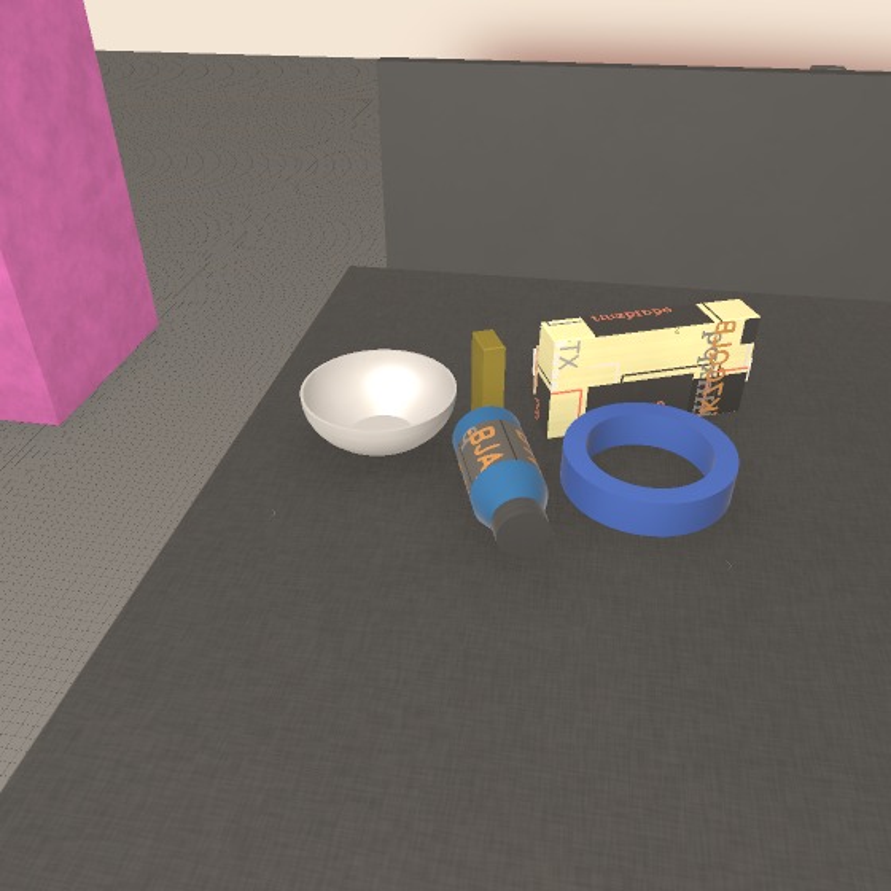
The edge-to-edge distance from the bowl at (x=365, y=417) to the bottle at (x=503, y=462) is 0.009 m.
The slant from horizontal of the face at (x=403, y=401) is 37 deg.
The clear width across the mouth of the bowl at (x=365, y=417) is 0.096 m.
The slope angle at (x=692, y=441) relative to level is 89 deg.
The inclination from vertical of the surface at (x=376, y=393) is 49 deg.
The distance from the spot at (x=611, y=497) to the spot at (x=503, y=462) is 0.065 m.
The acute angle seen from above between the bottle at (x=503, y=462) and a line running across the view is 80 deg.
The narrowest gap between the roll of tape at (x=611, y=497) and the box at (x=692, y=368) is 0.004 m.
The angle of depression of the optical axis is 36 deg.
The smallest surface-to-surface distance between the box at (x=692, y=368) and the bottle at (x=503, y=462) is 0.030 m.
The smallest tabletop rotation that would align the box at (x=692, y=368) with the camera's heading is 77 deg.
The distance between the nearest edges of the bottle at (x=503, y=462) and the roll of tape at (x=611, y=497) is 0.019 m.
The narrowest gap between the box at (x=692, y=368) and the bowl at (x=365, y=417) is 0.056 m.
